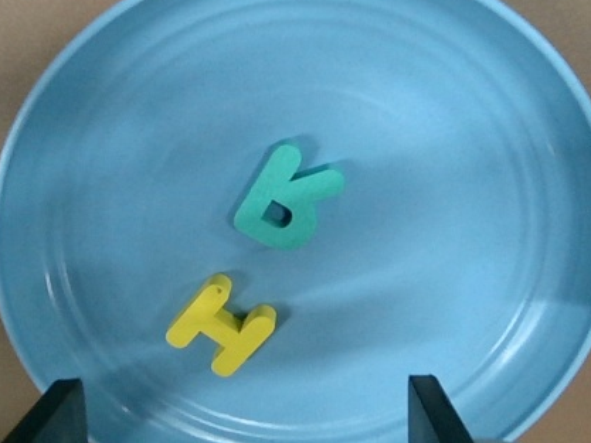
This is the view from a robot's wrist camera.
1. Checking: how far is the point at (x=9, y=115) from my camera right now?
175 millimetres
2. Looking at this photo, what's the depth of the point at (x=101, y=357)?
199 millimetres
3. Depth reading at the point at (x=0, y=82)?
170 millimetres
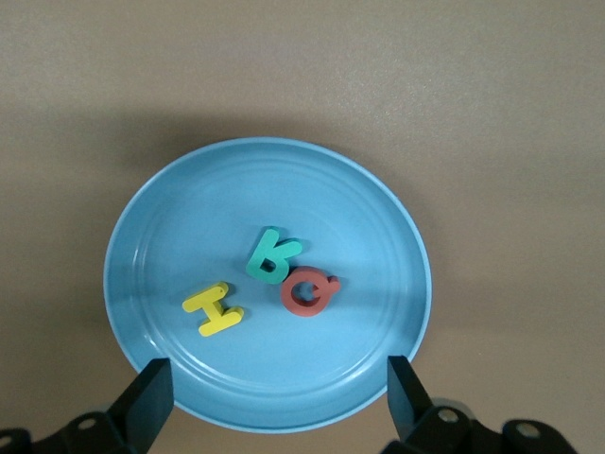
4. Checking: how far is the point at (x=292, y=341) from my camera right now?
251 millimetres
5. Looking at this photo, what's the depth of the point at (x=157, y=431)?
133 millimetres
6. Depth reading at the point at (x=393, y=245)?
223 millimetres
